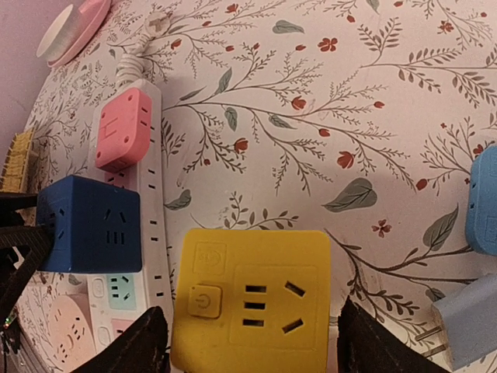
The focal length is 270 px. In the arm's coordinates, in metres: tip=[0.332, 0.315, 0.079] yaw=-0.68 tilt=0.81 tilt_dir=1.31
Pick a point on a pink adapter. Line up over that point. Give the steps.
Pink adapter: pixel (123, 143)
Where the gripper would land: (253, 320)
Gap right in the picture ≈ -0.111 m
Gap up in the picture ≈ 0.107 m
Picture right, in the arm's axes = (cos(yaw), sin(yaw)) = (cos(-0.68), sin(-0.68)) = (0.778, -0.629)
Picture up, in the arm's axes = (-sin(yaw), cos(yaw)) = (0.629, 0.778)
Move = gap right × picture right + gap up × picture up = -0.111 × (0.778, -0.629) + 0.107 × (0.629, 0.778) = (-0.019, 0.153) m
Goal = tip + move = (0.332, 0.315) + (-0.019, 0.153) = (0.313, 0.468) m
Length of the move = √((-0.019)² + 0.153²) = 0.154 m
Lined up before moving (within 0.02 m)? 0.154 ≥ 0.02, so no
